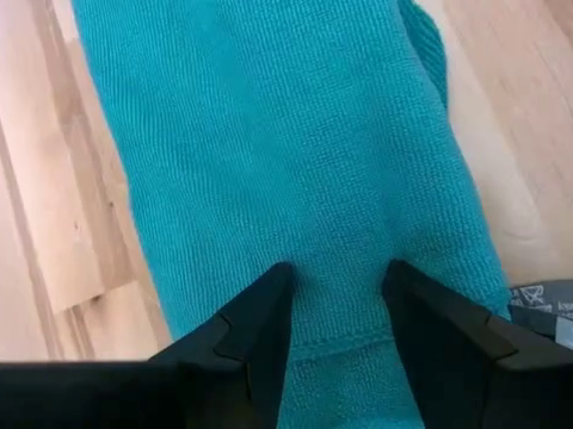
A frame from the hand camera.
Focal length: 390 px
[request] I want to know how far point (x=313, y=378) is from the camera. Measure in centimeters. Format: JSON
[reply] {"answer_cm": 11.1}
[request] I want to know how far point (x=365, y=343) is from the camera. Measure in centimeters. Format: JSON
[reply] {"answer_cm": 10.8}
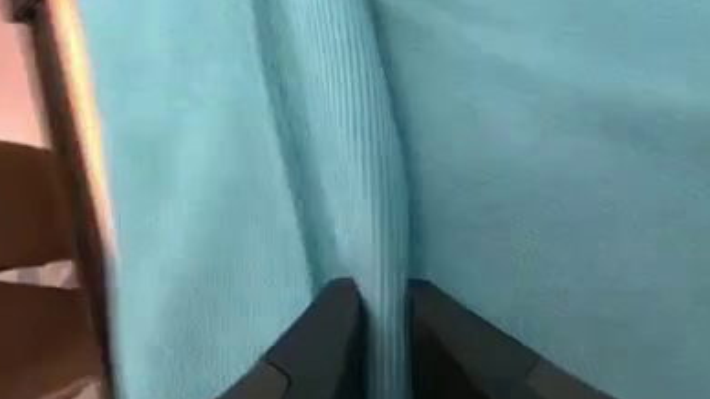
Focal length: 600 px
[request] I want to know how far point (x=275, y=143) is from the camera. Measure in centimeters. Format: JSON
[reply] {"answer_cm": 11.8}
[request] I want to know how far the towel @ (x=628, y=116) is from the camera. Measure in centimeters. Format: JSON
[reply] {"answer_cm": 9.5}
